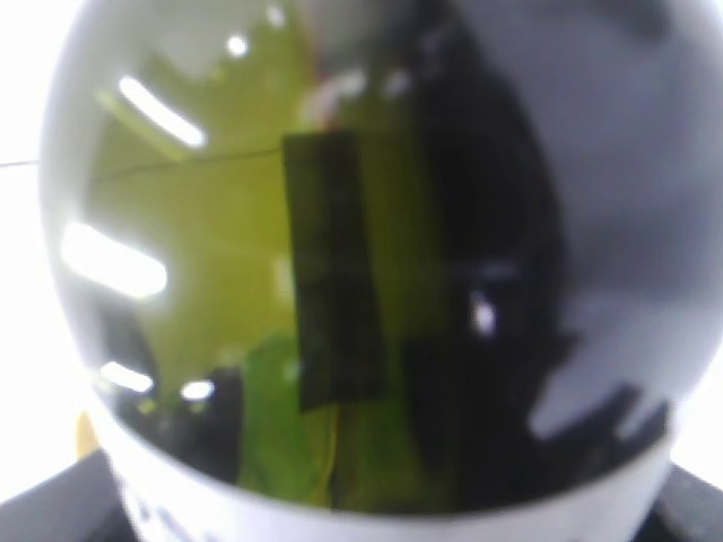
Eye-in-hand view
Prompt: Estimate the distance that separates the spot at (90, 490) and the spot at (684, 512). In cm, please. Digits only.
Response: 7.4

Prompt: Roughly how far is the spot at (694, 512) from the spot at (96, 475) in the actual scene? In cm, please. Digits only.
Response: 7.7

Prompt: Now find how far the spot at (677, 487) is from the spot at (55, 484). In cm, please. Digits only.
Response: 8.2

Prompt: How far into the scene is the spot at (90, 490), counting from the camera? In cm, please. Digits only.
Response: 7.2

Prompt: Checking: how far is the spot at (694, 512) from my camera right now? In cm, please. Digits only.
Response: 6.6

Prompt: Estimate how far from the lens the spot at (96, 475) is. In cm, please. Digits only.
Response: 7.8

